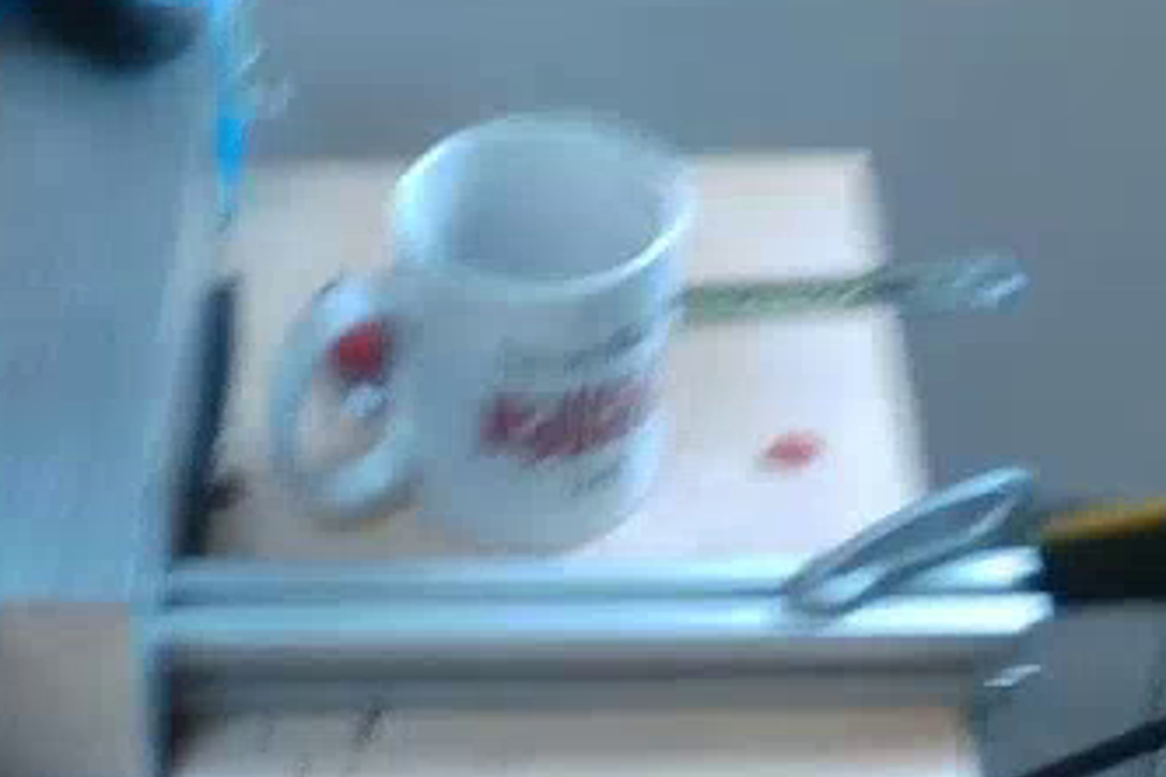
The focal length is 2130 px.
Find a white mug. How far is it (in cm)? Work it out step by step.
Pixel: (523, 306)
Endpoints: (454, 530), (505, 120)
Apparent size = √((505 - 454)² + (530 - 120)²) = 413 px
True size ≈ 12.3 cm
Depth = focal length · true size / apparent size = 2130 · 12.3 / 413 = 63.4 cm
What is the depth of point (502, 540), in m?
0.649
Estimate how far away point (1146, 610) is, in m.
1.734
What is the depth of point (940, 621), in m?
0.581
